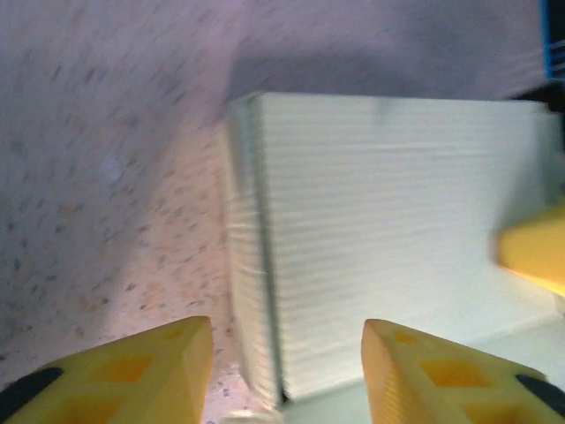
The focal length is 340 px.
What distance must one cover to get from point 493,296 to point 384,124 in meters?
0.09

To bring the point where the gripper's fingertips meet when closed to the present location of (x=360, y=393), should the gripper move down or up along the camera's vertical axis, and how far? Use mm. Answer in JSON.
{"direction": "down", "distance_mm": 31}

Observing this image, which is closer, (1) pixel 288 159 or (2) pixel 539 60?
(1) pixel 288 159

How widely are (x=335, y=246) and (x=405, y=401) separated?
0.203 feet

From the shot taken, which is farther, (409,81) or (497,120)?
(409,81)

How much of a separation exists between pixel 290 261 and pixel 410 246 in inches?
2.00

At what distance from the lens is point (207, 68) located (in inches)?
5.65

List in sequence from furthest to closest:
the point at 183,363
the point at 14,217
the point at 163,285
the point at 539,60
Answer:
the point at 539,60 → the point at 163,285 → the point at 14,217 → the point at 183,363

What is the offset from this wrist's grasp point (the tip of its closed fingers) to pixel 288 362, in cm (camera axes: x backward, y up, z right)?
(-1.9, -1.5, 0.1)

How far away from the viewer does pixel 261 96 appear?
4.28 inches

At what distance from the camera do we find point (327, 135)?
0.12 meters

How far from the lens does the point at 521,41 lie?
0.45 metres

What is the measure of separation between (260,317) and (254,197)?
0.129 ft

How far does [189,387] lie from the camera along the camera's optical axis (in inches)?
2.94

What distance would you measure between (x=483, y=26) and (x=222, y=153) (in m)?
0.36

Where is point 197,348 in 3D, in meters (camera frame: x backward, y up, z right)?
(-0.081, -0.032, -0.020)

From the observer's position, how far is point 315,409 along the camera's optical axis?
0.378ft

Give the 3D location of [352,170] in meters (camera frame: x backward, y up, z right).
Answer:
(-0.122, 0.015, 0.025)

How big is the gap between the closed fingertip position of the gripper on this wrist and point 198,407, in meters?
0.03

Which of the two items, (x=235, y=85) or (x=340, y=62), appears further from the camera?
(x=340, y=62)

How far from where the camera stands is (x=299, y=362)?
11.3 cm

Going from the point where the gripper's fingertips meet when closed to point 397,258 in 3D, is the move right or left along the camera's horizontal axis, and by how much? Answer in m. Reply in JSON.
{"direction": "right", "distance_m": 0.042}

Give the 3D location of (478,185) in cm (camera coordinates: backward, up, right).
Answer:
(-14.7, 1.1, 8.4)

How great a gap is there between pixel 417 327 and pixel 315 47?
0.15 meters

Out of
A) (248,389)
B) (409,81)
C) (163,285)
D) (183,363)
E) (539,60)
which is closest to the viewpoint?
(183,363)

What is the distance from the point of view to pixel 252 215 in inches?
4.41

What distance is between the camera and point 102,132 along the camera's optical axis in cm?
11.6
